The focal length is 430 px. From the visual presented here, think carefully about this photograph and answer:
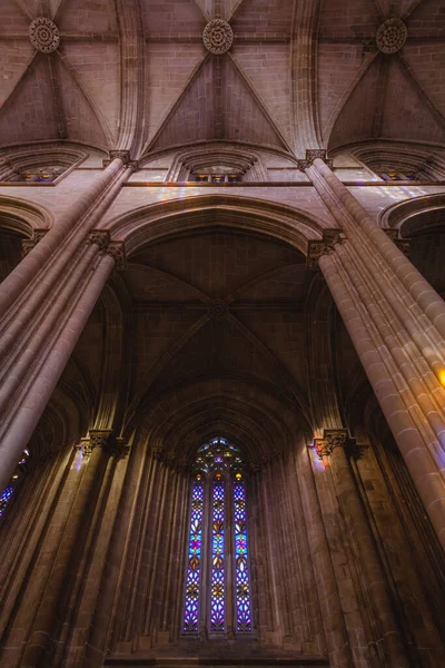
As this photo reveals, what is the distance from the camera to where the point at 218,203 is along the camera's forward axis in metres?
8.58

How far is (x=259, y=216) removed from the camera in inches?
324

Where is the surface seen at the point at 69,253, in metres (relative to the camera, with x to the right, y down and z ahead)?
(-2.18, -1.15, 6.11)

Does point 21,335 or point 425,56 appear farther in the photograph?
point 425,56

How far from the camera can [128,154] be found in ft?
34.9

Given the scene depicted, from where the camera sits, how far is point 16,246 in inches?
366

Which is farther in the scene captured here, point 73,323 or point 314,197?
point 314,197

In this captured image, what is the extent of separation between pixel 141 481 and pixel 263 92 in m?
11.0

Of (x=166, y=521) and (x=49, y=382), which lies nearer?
(x=49, y=382)

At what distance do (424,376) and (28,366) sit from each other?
3817 millimetres

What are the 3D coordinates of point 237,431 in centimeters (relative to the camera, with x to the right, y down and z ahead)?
(37, 241, 1060)

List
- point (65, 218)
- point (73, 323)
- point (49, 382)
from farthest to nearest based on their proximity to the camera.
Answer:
point (65, 218), point (73, 323), point (49, 382)

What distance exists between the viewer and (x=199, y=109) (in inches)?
506

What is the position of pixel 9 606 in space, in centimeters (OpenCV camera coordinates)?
(-325, 415, 654)

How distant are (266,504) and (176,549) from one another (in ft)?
6.54

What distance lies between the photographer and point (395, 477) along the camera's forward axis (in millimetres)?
8852

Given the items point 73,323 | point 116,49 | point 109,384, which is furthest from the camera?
point 116,49

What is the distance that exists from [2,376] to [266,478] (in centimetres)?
675

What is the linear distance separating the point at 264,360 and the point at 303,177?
4461mm

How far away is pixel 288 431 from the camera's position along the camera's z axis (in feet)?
32.5

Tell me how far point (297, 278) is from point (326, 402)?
9.70 feet

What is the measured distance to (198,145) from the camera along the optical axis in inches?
514

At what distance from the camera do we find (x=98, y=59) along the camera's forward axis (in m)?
12.3
